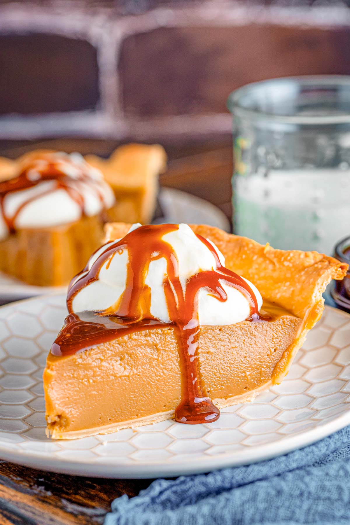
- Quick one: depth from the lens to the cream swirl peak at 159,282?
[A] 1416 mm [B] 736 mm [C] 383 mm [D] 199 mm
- [C]
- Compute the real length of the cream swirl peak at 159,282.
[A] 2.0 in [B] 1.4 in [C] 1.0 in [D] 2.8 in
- [D]
